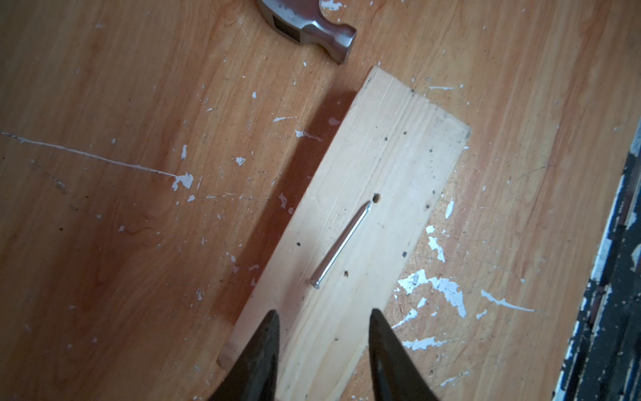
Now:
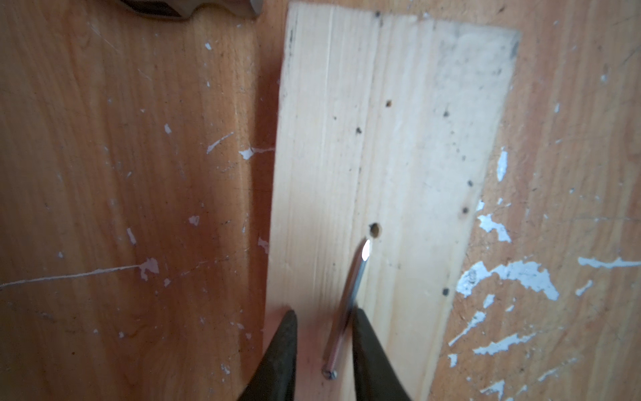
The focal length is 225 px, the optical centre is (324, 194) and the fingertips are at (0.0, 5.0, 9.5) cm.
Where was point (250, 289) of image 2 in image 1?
[256, 230]
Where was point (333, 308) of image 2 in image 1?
[333, 239]
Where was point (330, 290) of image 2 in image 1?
[336, 226]
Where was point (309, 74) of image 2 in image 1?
[371, 100]
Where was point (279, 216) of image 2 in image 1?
[325, 165]
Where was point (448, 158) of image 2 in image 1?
[426, 173]
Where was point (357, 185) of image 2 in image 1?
[375, 167]
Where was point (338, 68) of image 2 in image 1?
[386, 104]
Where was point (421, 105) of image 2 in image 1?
[420, 141]
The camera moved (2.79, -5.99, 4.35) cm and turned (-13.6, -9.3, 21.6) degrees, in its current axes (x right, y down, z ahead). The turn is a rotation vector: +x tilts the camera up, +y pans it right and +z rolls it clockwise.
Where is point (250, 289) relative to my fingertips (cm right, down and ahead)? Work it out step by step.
Same point in image 1: (256, 230)
Lens distortion: small
Corrected for the turn = (256, 230) rotated by (13.6, 9.3, -21.6) degrees = (302, 192)
Parallax in y = 192 - 289 = -97 px
Pixels from centre = 192 - 194 = -2 px
Depth = (focal length × move down - pixels from centre × move ahead) / parallax = (225 × (-5.99) - (-2) × 4.35) / (-97) = (-1347.75 - (-8.7)) / (-97) = -1339.05 / (-97) = 13.8 cm
Right of the camera ≈ -4.5 cm
Down from the camera ≈ 5.5 cm
From the fingertips = (right, down, depth) - fingertips = (-4.5, 5.5, 13.8) - (0.0, 5.0, 9.5) = (-4.5, 0.5, 4.3) cm
Is that point where the fingertips would close? no
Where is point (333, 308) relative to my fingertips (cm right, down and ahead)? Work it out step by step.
Same point in image 1: (333, 239)
Lens distortion: small
Corrected for the turn = (333, 239) rotated by (13.6, 9.3, -21.6) degrees = (375, 173)
Parallax in y = 173 - 308 = -135 px
Pixels from centre = 173 - 194 = -21 px
Depth = (focal length × move down - pixels from centre × move ahead) / parallax = (225 × (-5.99) - (-21) × 4.35) / (-135) = (-1347.75 - (-91.35)) / (-135) = -1256.4 / (-135) = 9.3 cm
Right of the camera ≈ 0.4 cm
Down from the camera ≈ 4.5 cm
From the fingertips = (right, down, depth) - fingertips = (0.4, 4.5, 9.3) - (0.0, 5.0, 9.5) = (0.4, -0.5, -0.2) cm
Is that point where the fingertips would close? yes
